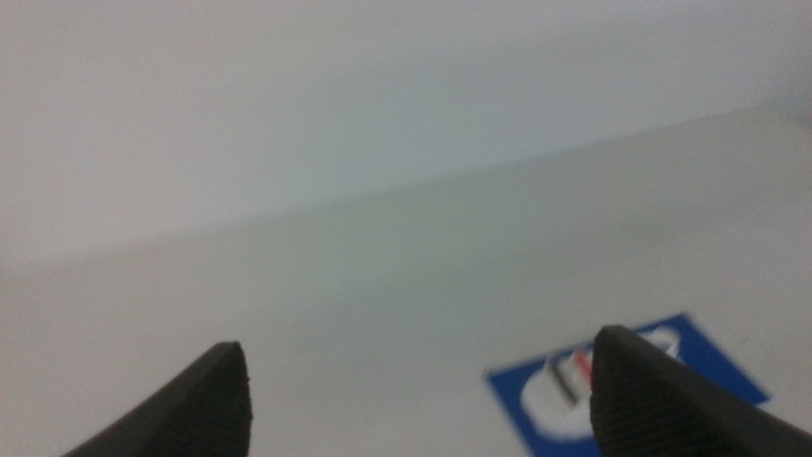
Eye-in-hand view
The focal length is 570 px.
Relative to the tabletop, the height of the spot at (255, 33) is 0.213 metres.
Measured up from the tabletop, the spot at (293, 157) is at 0.072 metres.
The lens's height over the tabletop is 0.390 metres.
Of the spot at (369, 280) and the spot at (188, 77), the spot at (188, 77) is higher.
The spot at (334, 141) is 0.081 metres above the tabletop.
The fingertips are 0.294 metres off the tabletop.
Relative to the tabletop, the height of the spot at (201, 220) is 0.016 metres.
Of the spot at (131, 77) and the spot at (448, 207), the spot at (131, 77) is higher.
